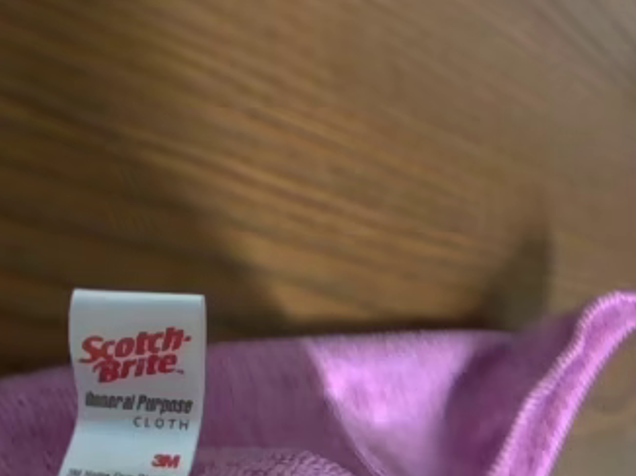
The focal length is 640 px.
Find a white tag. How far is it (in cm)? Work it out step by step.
Pixel: (137, 330)
Edge pixels: (78, 395), (201, 414)
Apparent span = sqrt((201 - 78)^2 + (414 - 395)^2) = 124 px
Real span ≈ 3.3 cm
Depth = focal length * real span / apparent span = 640 * 3.3 / 124 = 17.0 cm
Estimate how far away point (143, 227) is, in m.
0.169
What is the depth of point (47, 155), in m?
0.152
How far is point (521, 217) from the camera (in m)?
0.289
